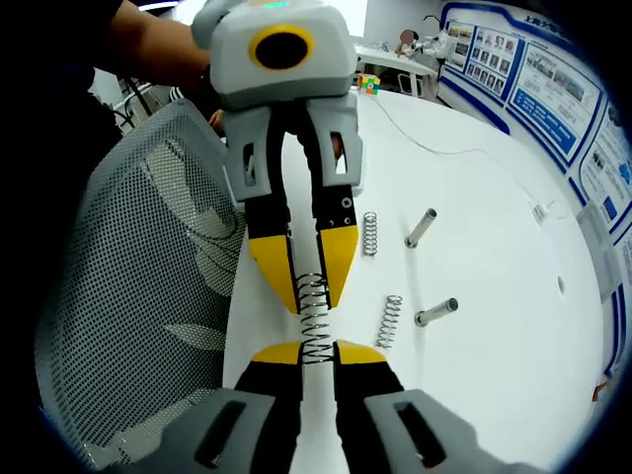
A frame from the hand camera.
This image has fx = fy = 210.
Distance from camera to point (369, 297): does it exceed 30 cm? Format: JSON
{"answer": false}
Kindly provide the distance between point (396, 79) and point (404, 213). (in centimeters) Format: JSON
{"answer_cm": 231.3}
camera-to-point (426, 89) minus camera-to-point (234, 194)? (in centimeters) Format: JSON
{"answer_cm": 156.5}
